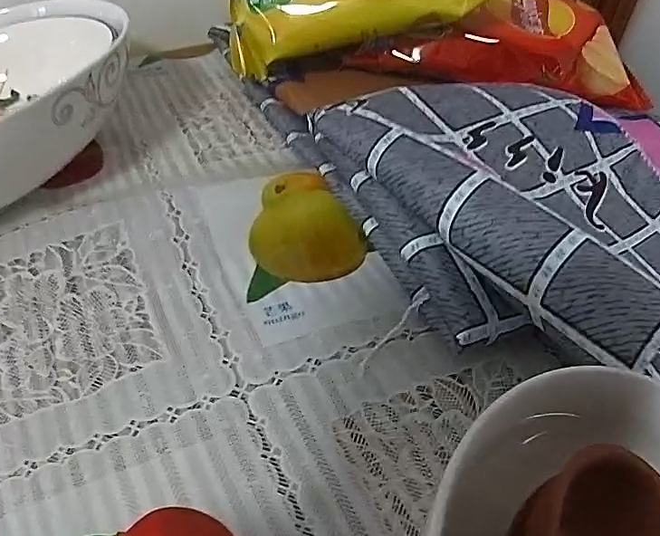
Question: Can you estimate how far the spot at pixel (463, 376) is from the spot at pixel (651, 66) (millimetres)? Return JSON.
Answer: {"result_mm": 464}

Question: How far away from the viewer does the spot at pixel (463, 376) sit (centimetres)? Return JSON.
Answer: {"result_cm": 20.6}

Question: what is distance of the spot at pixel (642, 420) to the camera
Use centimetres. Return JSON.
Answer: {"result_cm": 14.6}

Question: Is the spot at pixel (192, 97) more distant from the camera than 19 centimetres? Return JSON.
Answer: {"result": true}

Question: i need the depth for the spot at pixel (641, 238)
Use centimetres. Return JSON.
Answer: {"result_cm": 24.9}

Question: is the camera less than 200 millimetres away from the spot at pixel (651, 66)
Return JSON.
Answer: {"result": false}

